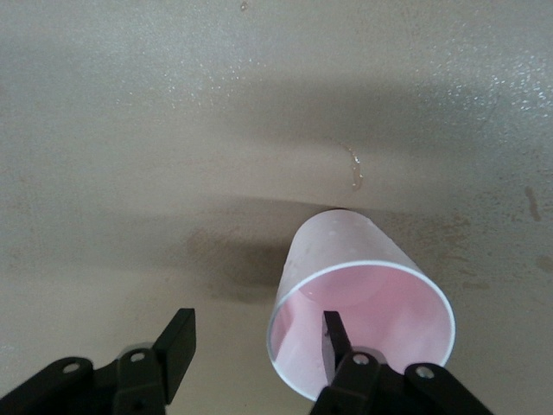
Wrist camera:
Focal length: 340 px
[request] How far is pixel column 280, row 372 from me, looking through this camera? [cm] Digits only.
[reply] 14.2
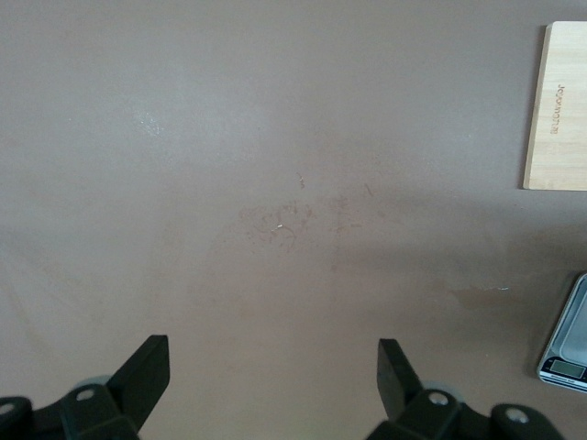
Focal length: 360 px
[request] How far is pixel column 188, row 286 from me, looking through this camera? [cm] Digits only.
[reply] 61.1
